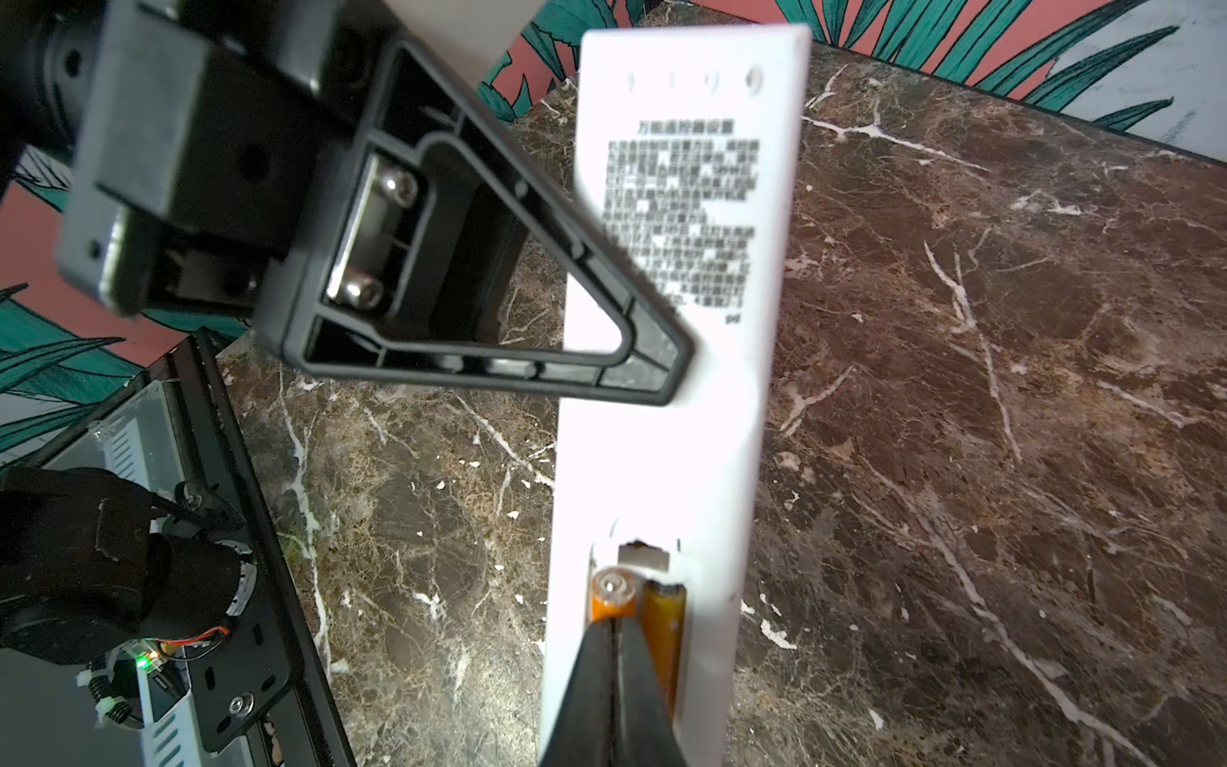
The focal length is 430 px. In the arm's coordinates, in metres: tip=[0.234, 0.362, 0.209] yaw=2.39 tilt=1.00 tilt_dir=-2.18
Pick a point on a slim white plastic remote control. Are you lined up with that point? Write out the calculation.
Slim white plastic remote control: at (670, 411)
Going straight down, the gripper lands at: (675, 653)
Gap right in the image ≈ 0.019 m
Gap up in the image ≈ 0.043 m
Image right, in the arm's axes = (cos(yaw), sin(yaw)) = (cos(2.39), sin(2.39)) = (-0.731, 0.683)
Image up, in the arm's axes = (-sin(yaw), cos(yaw)) = (-0.683, -0.731)
Move = gap right × image right + gap up × image up = 0.019 × (-0.731, 0.683) + 0.043 × (-0.683, -0.731) = (-0.043, -0.018) m
Goal = tip + move = (0.234, 0.362) + (-0.043, -0.018) = (0.191, 0.344) m
Length of the move = √((-0.043)² + (-0.018)²) = 0.047 m
Lined up (within 0.02 m)? 0.047 ≥ 0.02, so no
